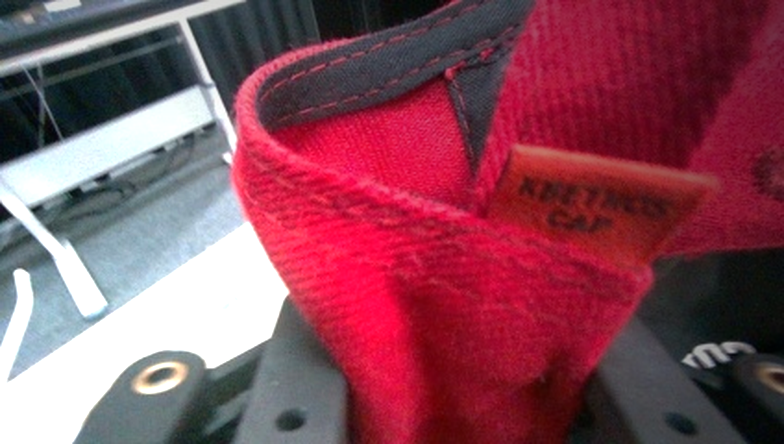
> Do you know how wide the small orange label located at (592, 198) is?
1.3 cm.
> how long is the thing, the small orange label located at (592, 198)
2.2 cm.
